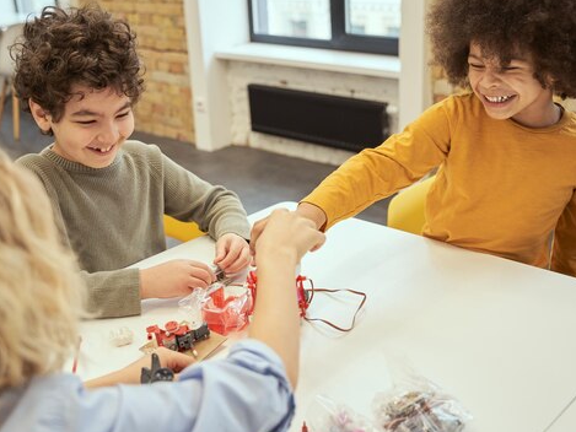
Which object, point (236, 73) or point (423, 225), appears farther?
point (236, 73)

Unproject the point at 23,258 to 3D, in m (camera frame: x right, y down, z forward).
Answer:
(-0.24, 0.04, 0.61)

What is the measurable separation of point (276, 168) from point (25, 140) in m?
2.20

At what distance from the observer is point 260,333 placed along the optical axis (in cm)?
81

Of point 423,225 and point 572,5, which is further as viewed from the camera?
point 423,225

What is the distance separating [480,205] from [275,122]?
2924 mm

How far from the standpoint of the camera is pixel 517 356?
44.5 inches

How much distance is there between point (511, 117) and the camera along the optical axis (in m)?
1.58

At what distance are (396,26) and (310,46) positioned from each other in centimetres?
64

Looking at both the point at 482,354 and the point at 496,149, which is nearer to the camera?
the point at 482,354

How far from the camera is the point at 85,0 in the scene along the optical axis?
5.20 meters

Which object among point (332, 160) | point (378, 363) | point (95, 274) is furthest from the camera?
point (332, 160)

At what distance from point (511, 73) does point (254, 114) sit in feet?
10.4

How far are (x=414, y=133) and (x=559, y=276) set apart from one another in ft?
1.58

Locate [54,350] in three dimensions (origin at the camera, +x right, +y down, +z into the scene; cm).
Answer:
(-22, 13, 64)

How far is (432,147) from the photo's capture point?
1.63 m

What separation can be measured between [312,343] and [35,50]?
0.90 metres

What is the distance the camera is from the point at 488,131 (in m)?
1.60

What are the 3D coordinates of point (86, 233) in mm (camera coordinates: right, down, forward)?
(-471, 42, 1557)

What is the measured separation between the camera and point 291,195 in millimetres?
3795

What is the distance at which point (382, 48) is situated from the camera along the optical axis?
3956 mm

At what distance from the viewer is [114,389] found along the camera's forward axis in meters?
0.68

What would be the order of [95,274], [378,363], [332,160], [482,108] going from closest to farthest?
1. [378,363]
2. [95,274]
3. [482,108]
4. [332,160]
